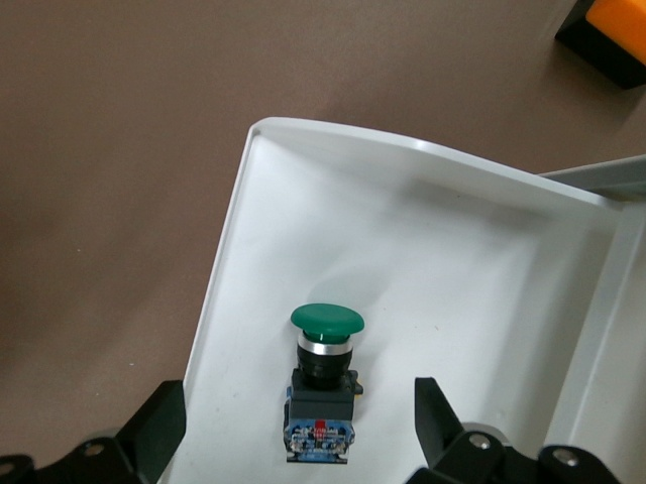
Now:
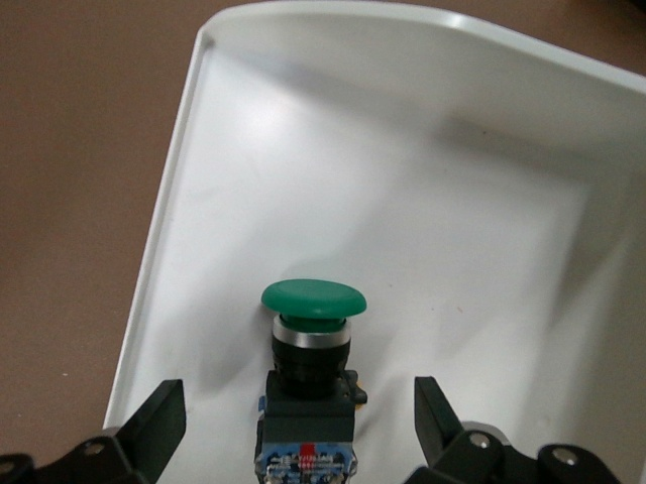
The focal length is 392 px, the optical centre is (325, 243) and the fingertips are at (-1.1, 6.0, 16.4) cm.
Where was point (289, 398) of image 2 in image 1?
[308, 389]
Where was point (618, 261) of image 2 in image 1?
[563, 290]
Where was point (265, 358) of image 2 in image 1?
[292, 359]
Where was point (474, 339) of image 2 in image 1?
[448, 350]
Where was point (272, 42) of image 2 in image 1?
[301, 136]
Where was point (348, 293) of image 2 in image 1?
[352, 317]
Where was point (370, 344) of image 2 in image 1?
[368, 351]
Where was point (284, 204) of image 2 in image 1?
[307, 247]
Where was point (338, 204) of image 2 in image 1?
[347, 248]
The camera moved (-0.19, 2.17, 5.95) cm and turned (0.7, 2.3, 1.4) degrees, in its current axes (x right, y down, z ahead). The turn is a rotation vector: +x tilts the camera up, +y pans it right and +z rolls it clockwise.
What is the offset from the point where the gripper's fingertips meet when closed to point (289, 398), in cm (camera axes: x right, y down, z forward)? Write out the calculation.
Match in image 1: (308, 389)
Lens distortion: small
Corrected for the turn = (308, 389) rotated by (-0.7, -2.3, -1.4) degrees = (296, 395)
Disparity in x = 296 - 289 = 7 px, too small to triangulate
Depth: about 14.2 cm
Right of the camera = (x - centre x) * depth / focal length = (289 - 325) * 14.2 / 392 = -1.3 cm
Down from the camera = (y - centre y) * depth / focal length = (398 - 243) * 14.2 / 392 = 5.6 cm
From the fingertips = (right, down, depth) - fingertips = (-1.3, 5.6, 14.2) - (-1.1, 6.0, 16.4) = (-0.2, -0.4, -2.2) cm
Would the fingertips close on that exact spot? yes
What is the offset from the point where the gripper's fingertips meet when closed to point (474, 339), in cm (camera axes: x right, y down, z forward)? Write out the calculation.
Match in image 1: (448, 350)
Lens distortion: small
Corrected for the turn = (448, 350) rotated by (-0.7, -2.3, -1.4) degrees = (434, 351)
Disparity in x = 434 - 474 = -40 px
Pixels from centre = 434 - 325 = 109 px
Depth = (focal length * move right - pixels from centre * move ahead) / disparity = (392 * (-0.19) - 109 * 5.95) / (-40) = (-74.48 - 648.55) / (-40) = -723.03 / (-40) = 18.1 cm
Right of the camera = (x - centre x) * depth / focal length = (474 - 325) * 18.1 / 392 = 6.9 cm
Down from the camera = (y - centre y) * depth / focal length = (339 - 243) * 18.1 / 392 = 4.4 cm
From the fingertips = (right, down, depth) - fingertips = (6.9, 4.4, 18.1) - (-1.1, 6.0, 16.4) = (8.0, -1.6, 1.7) cm
Would the fingertips close on that exact spot? no
